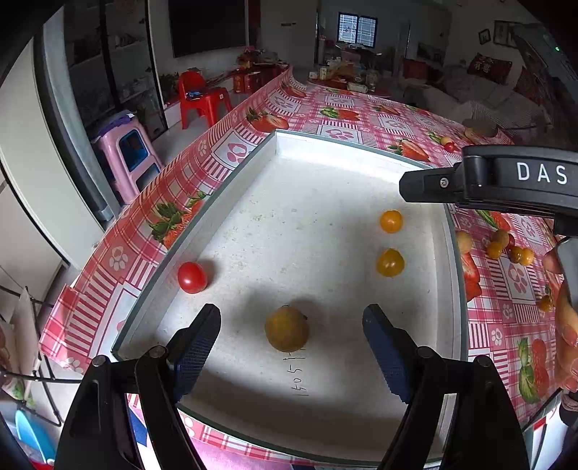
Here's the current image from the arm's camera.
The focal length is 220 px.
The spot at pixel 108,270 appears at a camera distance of 4.8 inches.
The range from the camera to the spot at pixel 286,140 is 10.4 inches.
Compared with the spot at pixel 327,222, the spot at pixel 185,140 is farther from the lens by 51.0 inches.
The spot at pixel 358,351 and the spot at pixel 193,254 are 5.6 inches apart.
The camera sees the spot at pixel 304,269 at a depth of 6.7 inches.
